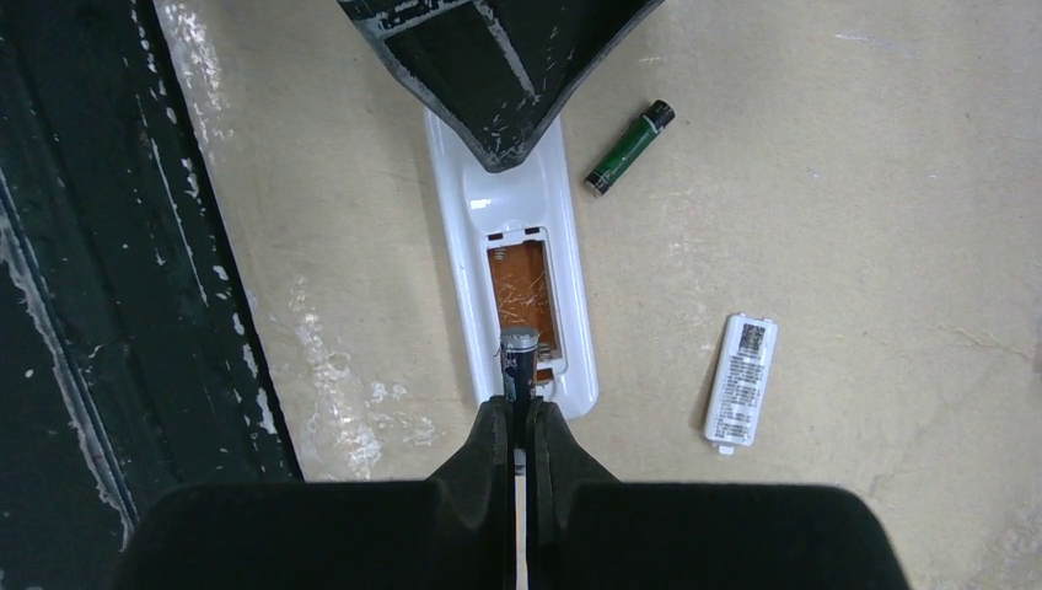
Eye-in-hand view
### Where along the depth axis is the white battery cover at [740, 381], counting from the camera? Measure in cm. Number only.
23

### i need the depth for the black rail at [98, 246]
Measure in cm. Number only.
19

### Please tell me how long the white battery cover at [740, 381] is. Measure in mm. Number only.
60

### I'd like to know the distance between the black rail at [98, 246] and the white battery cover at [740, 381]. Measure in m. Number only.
0.26

